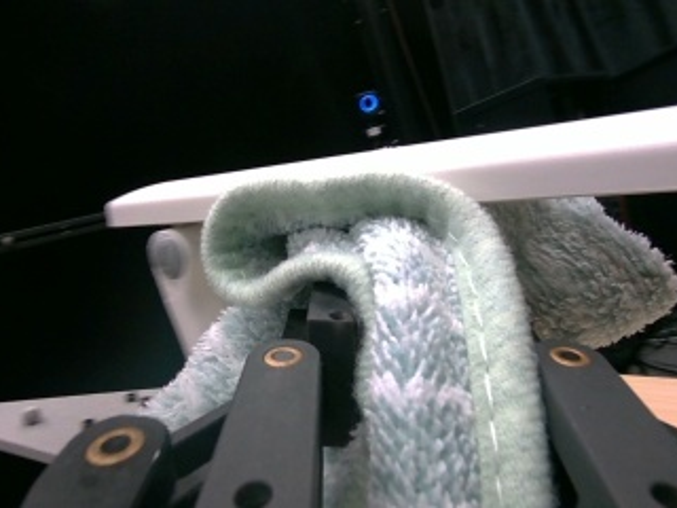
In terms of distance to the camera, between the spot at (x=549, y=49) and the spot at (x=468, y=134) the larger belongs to the spot at (x=549, y=49).
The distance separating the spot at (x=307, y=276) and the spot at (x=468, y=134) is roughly 73.0 inches.
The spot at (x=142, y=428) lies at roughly 2.6 inches from the camera.
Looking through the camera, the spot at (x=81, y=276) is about 40.8 inches away.
